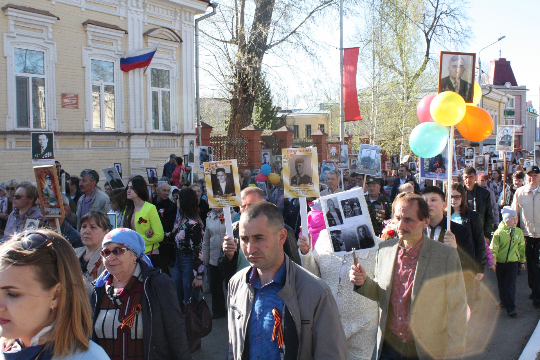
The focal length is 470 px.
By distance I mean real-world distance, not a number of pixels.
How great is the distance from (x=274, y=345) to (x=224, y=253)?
1.69 m

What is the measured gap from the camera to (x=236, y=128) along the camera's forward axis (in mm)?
22172

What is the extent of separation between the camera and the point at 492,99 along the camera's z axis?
5928cm

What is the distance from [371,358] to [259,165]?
16.4m

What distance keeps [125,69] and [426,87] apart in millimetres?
20236

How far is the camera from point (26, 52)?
13.5 metres

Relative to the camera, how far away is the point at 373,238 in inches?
145

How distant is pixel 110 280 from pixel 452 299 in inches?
91.6

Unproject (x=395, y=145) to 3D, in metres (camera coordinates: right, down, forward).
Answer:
(8.22, -2.25, 30.61)

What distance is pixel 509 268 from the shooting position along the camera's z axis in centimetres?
668

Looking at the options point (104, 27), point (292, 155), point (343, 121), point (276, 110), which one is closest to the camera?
point (292, 155)

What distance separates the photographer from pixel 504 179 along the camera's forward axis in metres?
10.5

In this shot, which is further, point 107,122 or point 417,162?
point 417,162

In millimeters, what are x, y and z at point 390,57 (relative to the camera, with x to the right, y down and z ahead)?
(6985, -7099, 27219)

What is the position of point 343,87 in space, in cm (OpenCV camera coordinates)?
(292, -366, 1858)

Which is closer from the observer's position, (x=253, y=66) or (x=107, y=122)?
(x=107, y=122)

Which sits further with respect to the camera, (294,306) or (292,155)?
(292,155)

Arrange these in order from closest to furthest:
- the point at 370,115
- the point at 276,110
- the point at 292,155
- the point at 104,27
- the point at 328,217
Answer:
the point at 328,217 → the point at 292,155 → the point at 104,27 → the point at 370,115 → the point at 276,110

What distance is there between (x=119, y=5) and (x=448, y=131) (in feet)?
44.4

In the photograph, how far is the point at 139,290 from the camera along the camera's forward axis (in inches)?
120

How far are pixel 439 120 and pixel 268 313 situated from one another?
134 inches

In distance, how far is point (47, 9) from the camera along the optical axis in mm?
13836

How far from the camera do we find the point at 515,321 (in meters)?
6.34
